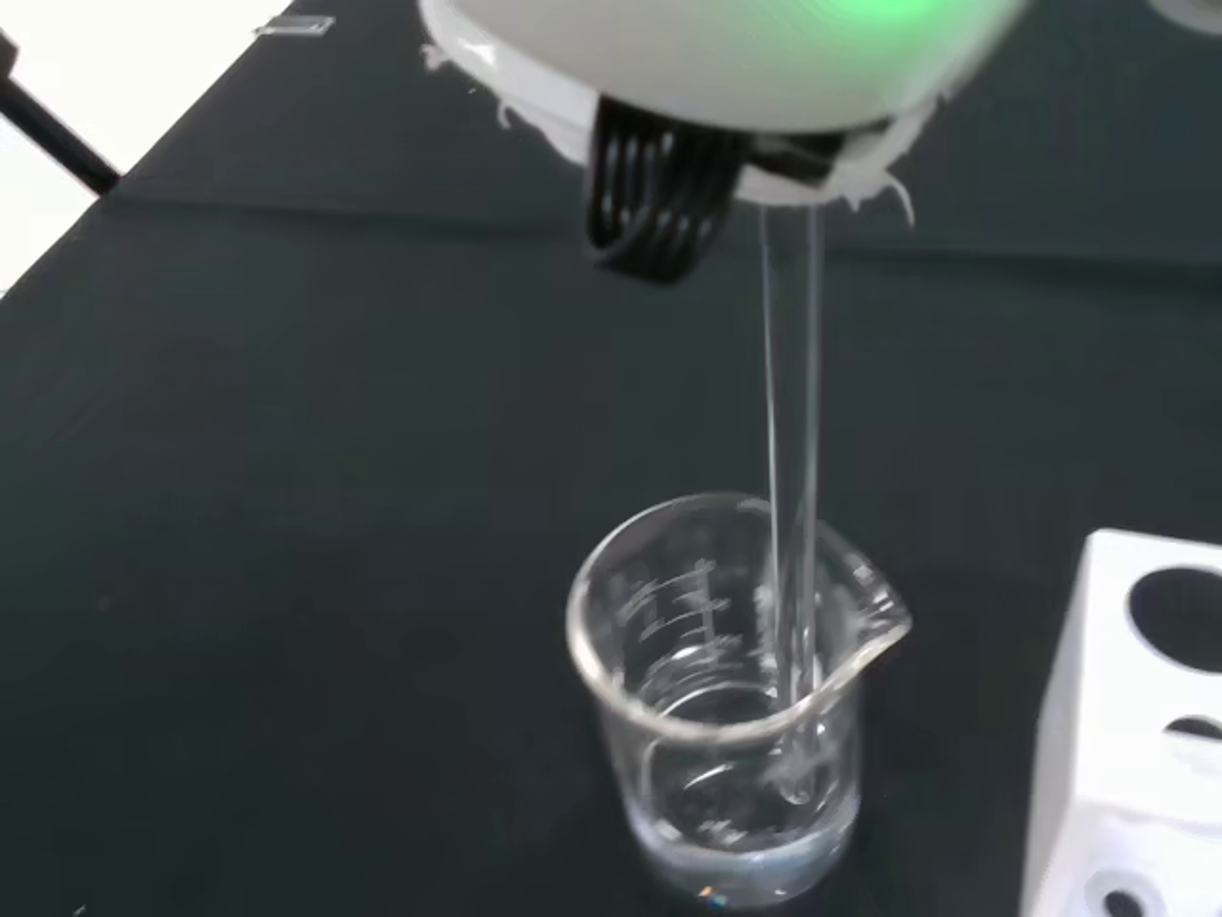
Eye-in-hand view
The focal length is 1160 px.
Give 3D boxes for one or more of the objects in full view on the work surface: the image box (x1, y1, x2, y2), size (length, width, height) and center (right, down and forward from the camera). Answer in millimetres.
- clear glass beaker: [567, 495, 909, 907]; [66, 65, 97]; [31, 66, 293] mm

